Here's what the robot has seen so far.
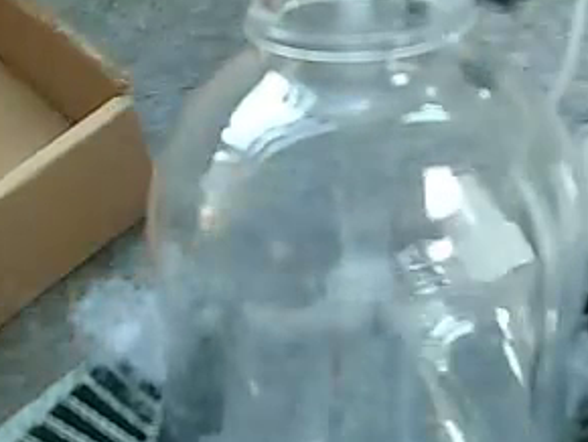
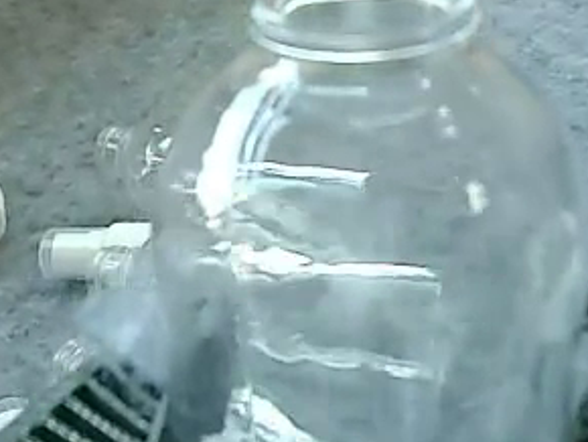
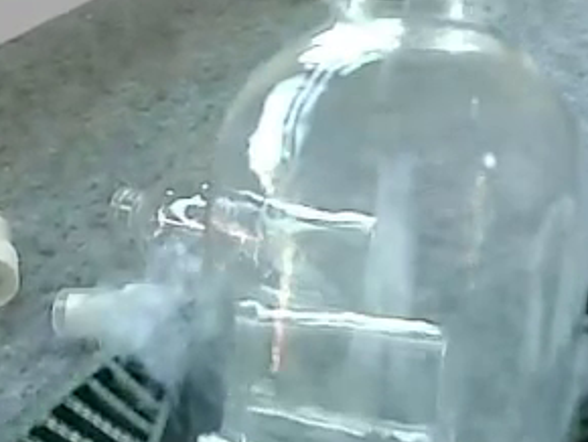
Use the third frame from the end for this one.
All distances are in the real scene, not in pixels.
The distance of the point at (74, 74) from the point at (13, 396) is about 3 inches.
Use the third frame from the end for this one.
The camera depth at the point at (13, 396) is 9 inches.
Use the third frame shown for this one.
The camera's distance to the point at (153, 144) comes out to 16 inches.
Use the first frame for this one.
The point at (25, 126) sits 11 inches from the camera.
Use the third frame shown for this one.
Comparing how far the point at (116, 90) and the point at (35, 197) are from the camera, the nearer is the point at (35, 197).
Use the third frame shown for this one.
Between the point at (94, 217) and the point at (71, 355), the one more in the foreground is the point at (71, 355).
